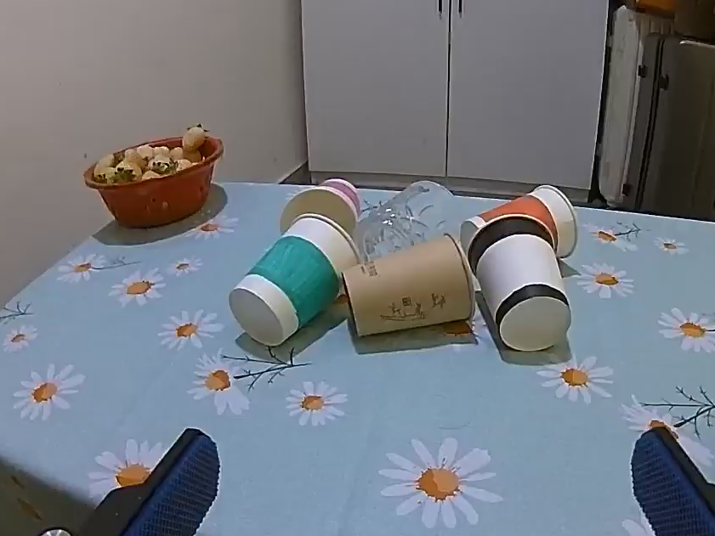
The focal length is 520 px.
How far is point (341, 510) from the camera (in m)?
0.264
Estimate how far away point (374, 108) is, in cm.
170.8
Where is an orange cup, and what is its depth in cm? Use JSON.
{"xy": [547, 212], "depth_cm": 46.0}
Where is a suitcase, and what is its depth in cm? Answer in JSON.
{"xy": [709, 137], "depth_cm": 107.1}
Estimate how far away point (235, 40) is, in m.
1.274
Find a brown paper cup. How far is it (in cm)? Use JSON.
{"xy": [411, 300], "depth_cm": 37.4}
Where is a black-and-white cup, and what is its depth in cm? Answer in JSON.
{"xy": [526, 281], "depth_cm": 36.6}
